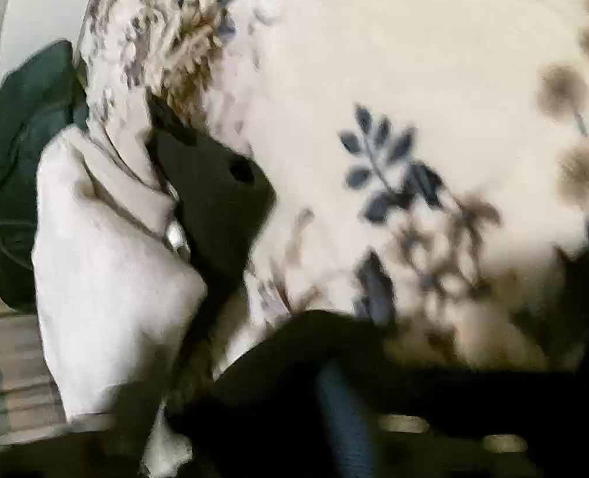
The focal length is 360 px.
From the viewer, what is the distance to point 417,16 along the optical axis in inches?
6.70

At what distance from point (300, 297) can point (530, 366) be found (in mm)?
167

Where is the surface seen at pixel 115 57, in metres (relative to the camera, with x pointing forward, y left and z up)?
(0.637, 0.372, 0.406)

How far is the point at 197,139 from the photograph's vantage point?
0.300 meters

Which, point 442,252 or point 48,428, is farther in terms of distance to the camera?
point 48,428

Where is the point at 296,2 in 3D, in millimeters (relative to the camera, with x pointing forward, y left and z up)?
(239, -8, 187)

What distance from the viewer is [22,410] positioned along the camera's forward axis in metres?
1.127

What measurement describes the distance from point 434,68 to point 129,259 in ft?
0.811

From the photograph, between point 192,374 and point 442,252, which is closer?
point 442,252

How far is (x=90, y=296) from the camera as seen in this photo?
264mm

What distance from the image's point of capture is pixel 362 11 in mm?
197

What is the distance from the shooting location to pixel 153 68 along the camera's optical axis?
45.7 cm

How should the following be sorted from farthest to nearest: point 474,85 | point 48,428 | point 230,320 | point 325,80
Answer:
point 48,428 > point 230,320 > point 325,80 > point 474,85

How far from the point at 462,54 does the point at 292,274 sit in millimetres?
190

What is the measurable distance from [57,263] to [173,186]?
0.148m

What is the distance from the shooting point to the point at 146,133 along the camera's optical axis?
295mm

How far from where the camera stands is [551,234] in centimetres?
13.4

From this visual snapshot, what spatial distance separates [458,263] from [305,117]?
5.71 inches

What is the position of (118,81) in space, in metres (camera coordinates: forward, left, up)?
(0.604, 0.338, 0.326)

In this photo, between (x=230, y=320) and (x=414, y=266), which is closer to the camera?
(x=414, y=266)

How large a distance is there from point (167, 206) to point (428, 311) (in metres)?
0.218

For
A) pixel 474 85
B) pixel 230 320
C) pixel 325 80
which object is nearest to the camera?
pixel 474 85

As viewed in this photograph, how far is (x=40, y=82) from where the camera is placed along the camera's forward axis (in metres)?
0.881
